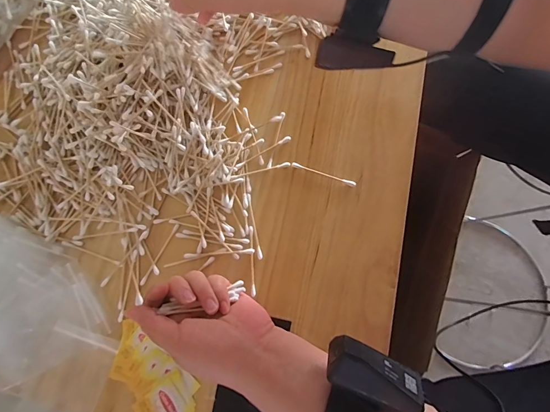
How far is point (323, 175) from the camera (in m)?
0.377
